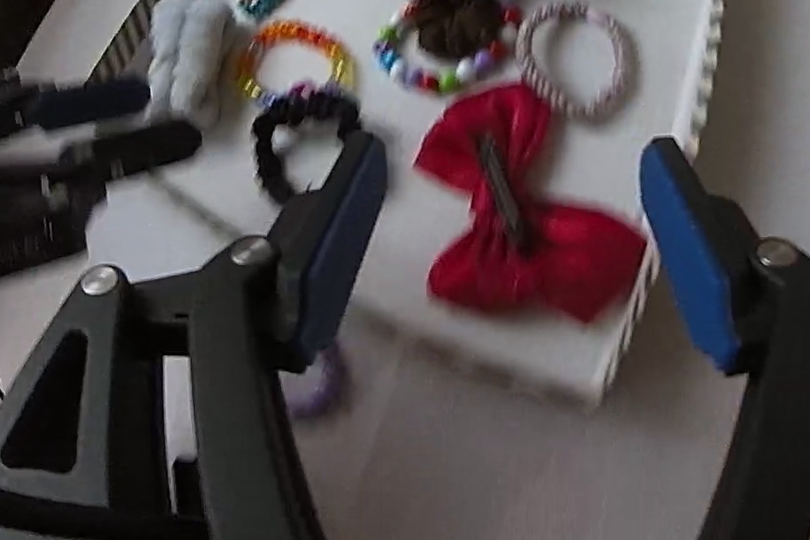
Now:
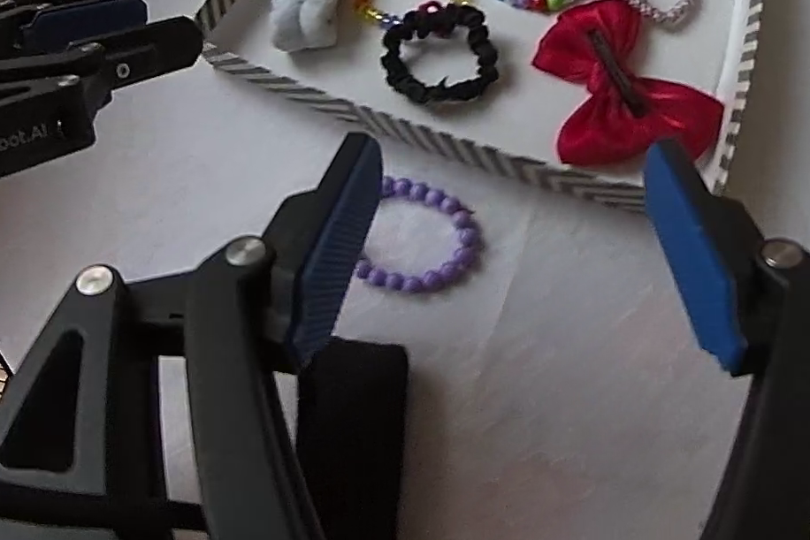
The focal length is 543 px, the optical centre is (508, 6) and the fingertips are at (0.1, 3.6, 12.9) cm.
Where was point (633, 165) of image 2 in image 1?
[520, 314]
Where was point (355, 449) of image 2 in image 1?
out of view
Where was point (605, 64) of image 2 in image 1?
[492, 183]
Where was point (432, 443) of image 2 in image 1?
out of view
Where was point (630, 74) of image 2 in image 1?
[524, 197]
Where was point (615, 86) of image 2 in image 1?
[502, 215]
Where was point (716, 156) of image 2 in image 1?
[627, 312]
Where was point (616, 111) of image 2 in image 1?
[500, 248]
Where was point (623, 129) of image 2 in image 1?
[505, 274]
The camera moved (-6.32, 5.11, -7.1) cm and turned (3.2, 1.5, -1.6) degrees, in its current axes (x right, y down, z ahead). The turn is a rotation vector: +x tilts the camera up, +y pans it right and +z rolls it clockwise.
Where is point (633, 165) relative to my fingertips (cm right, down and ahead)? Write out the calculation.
Same point in image 1: (520, 314)
Lens distortion: too large to triangulate
Estimated depth ≈ 24.7 cm
Right of the camera ≈ 6.0 cm
Down from the camera ≈ 7.6 cm
Offset = (right, down, depth) − fingertips = (6.0, 7.6, 24.7) − (0.1, 3.6, 12.9) = (5.9, 4.0, 11.8) cm
Between the fingers? no
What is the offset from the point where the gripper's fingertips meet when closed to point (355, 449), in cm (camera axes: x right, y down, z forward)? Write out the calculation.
Same point in image 1: out of view, so can't triangulate
Estimated depth ≈ 15.5 cm
Right of the camera ≈ -6.1 cm
Down from the camera ≈ 17.6 cm
Offset = (right, down, depth) − fingertips = (-6.1, 17.6, 15.5) − (0.1, 3.6, 12.9) = (-6.2, 14.0, 2.6) cm
Between the fingers? no
